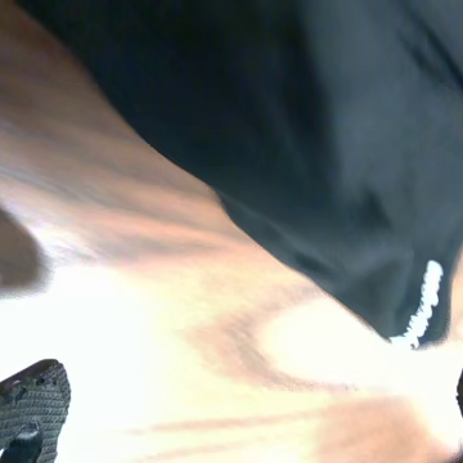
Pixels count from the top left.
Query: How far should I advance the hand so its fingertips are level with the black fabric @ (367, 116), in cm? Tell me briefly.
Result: Roughly 10.2 cm ahead of the tips.
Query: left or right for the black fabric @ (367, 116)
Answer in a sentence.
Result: I'd say right.
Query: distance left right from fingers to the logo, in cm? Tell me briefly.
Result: Best guess: 9.8 cm right.
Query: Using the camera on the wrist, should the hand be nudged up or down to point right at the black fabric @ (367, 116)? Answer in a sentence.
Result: Camera frame says up.
